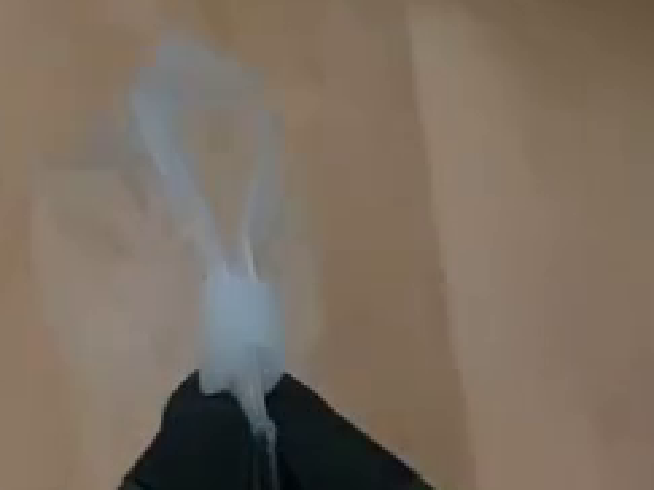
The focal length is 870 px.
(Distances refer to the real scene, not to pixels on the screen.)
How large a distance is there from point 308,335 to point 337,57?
0.159 meters

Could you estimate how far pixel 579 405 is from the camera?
32.1cm

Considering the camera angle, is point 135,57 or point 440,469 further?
point 135,57

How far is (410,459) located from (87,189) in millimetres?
175

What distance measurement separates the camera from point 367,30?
0.443 meters

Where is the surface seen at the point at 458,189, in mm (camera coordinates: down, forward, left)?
(-23, 380, -53)

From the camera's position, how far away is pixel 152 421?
0.994 feet

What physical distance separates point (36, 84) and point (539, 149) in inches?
9.18

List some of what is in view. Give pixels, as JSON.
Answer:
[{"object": "clear bag", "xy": [235, 337]}]

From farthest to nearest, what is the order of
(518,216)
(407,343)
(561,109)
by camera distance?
(561,109)
(518,216)
(407,343)

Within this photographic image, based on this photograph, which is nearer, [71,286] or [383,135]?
[71,286]

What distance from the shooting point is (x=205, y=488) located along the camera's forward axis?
0.071 m

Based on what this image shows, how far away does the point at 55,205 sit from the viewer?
362 millimetres

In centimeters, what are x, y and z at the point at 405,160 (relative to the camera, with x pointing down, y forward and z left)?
(-3.6, 39.0, -3.2)

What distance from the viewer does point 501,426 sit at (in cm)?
31.3

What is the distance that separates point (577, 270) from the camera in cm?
35.8

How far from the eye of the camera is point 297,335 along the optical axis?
1.083 ft

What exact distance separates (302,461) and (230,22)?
0.392m
